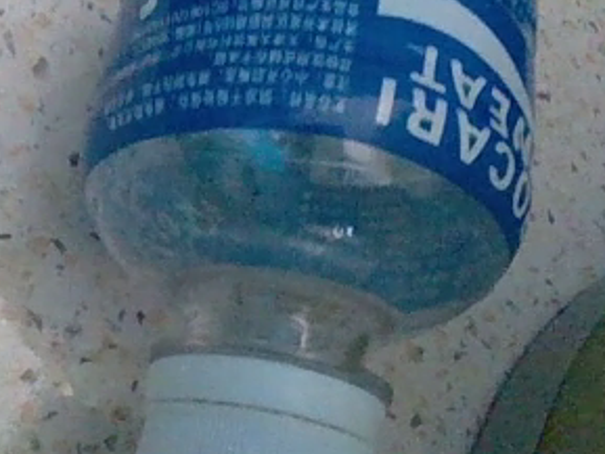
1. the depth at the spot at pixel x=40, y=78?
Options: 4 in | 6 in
6 in
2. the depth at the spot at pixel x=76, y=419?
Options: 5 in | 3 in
5 in
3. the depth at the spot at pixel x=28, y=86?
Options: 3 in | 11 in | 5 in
5 in
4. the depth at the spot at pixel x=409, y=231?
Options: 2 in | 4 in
4 in
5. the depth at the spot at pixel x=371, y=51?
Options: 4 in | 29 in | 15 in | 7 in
4 in
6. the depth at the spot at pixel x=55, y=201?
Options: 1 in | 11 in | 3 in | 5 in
5 in
